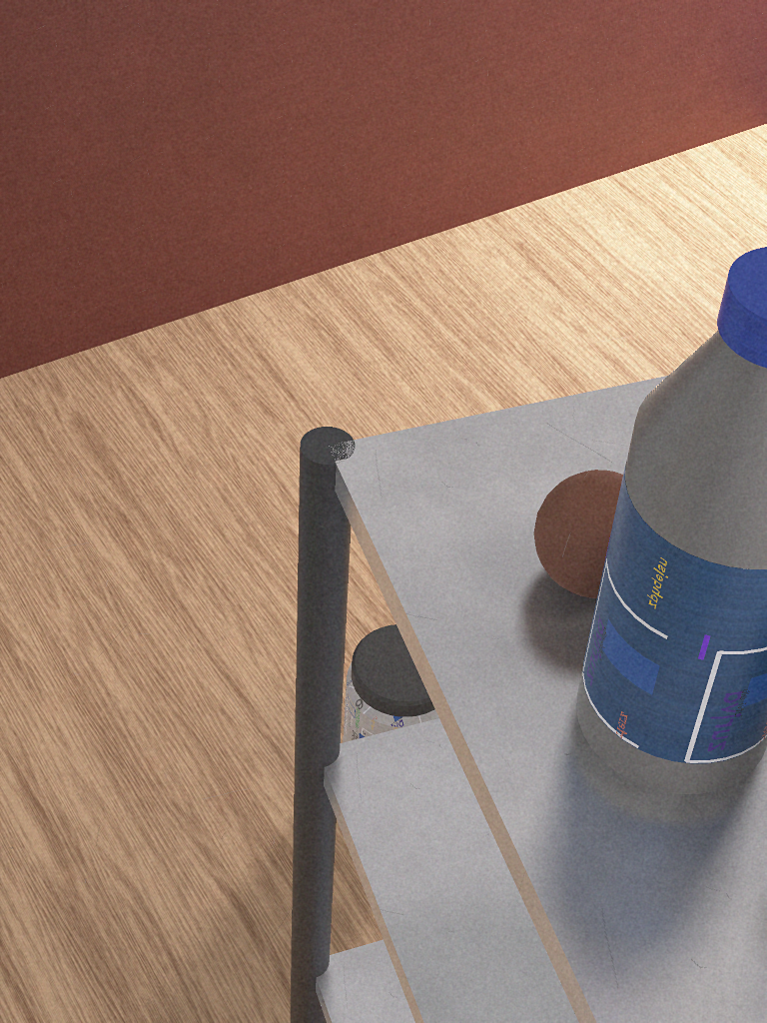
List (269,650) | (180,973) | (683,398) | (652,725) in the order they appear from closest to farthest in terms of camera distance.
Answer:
(683,398) → (652,725) → (180,973) → (269,650)

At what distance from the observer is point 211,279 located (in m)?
1.436

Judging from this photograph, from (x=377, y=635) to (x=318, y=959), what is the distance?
0.980ft

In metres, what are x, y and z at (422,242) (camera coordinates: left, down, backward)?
(-0.036, -0.248, -1.540)

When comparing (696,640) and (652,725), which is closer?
(696,640)

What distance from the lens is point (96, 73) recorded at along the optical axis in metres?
1.241

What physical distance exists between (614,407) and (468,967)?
217mm

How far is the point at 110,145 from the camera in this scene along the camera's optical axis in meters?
1.289

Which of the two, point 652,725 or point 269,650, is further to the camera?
point 269,650

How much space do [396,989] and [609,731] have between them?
382mm

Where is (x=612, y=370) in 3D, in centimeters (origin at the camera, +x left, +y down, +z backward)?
(-19.6, -12.1, -142.7)

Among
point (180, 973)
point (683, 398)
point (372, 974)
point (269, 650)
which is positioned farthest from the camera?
point (269, 650)

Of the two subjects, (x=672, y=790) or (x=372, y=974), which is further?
(x=372, y=974)

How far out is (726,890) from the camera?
454 millimetres

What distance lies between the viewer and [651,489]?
0.409m

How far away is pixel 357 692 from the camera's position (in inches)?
41.27

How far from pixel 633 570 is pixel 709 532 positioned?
3.3 centimetres

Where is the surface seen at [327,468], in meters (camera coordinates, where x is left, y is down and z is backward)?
(0.019, -0.015, -0.563)

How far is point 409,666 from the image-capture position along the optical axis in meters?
1.049

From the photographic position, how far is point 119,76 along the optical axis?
1253 millimetres

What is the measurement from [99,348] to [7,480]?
16.9cm

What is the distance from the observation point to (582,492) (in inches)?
19.85

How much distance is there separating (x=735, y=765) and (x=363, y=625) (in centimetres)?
75.2
